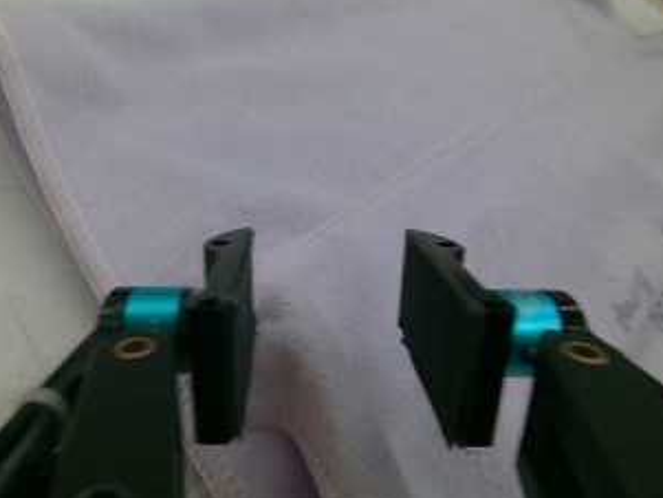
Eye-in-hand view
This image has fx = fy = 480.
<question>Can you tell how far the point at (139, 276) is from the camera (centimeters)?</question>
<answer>10.9 centimeters</answer>
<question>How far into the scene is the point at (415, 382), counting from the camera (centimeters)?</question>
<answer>11.6 centimeters</answer>
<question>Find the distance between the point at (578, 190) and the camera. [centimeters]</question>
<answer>20.8 centimeters</answer>
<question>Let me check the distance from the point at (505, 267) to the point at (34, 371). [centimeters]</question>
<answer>14.5 centimeters</answer>
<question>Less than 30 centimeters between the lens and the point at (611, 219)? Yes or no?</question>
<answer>yes</answer>
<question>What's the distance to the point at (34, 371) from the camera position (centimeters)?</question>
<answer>10.6 centimeters</answer>
